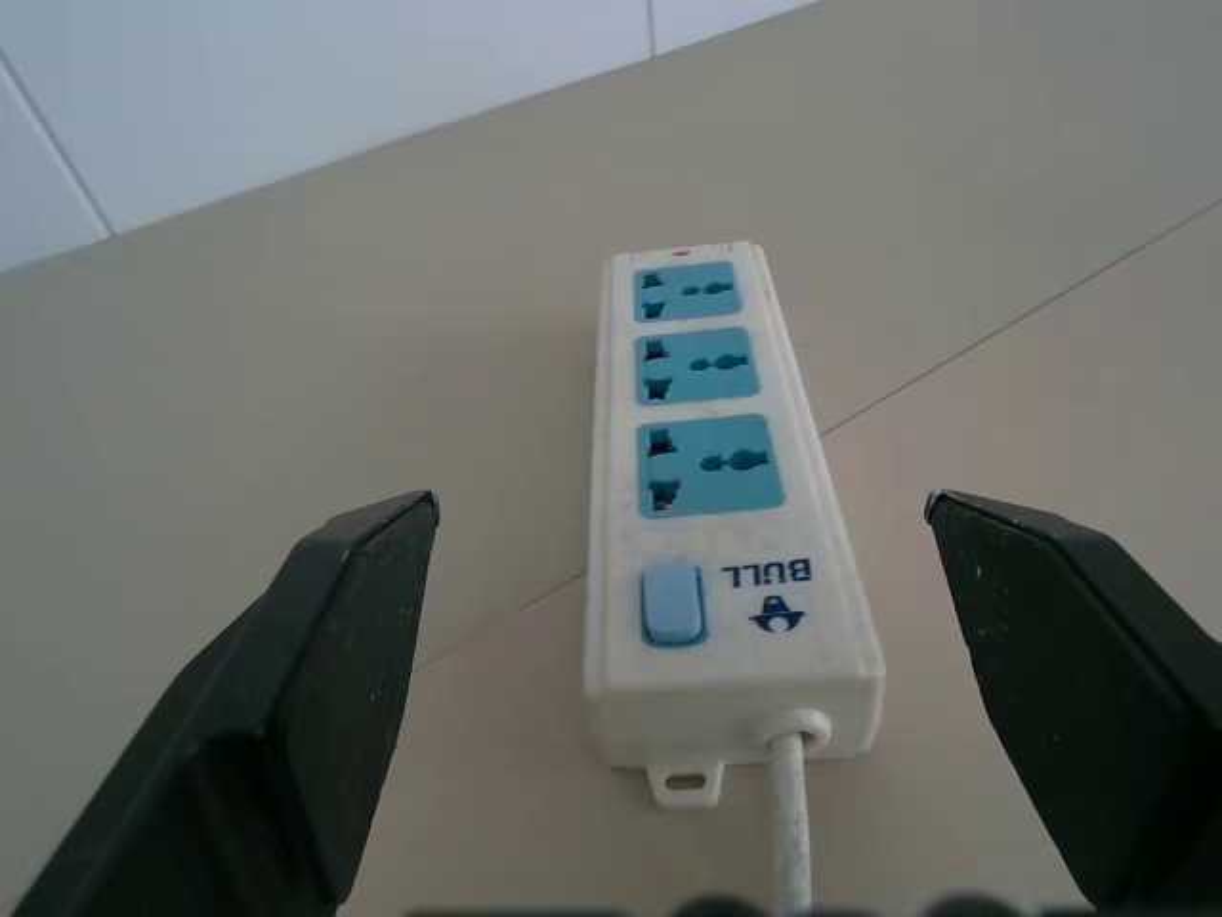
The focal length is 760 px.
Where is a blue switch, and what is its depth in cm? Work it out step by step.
Pixel: (673, 591)
Opposite edges: (643, 607), (704, 602)
Span in pixels = √((704 - 643)² + (607 - 602)²) = 61 px
True span ≈ 1.1 cm
Depth = focal length · true span / span in pixels = 760 · 1.1 / 61 = 13.7 cm
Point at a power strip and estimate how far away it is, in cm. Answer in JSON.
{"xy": [732, 640], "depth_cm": 13.0}
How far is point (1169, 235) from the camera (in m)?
0.278
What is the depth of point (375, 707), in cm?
7.9
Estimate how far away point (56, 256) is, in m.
0.370
